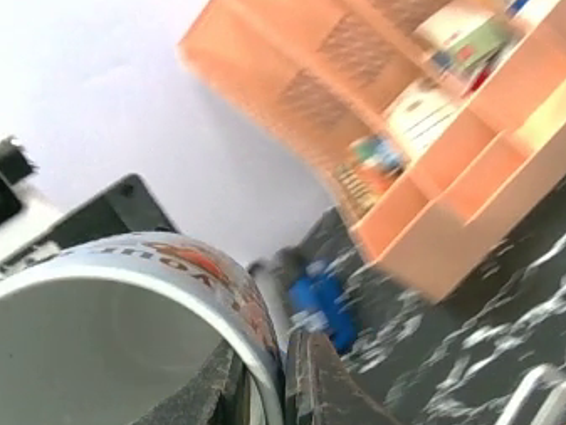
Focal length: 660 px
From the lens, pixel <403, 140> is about 754 mm away.
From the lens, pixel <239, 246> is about 947 mm away.
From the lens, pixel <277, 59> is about 816 mm away.
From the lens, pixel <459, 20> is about 731 mm away.
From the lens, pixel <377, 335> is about 676 mm away.
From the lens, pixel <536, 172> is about 575 mm away.
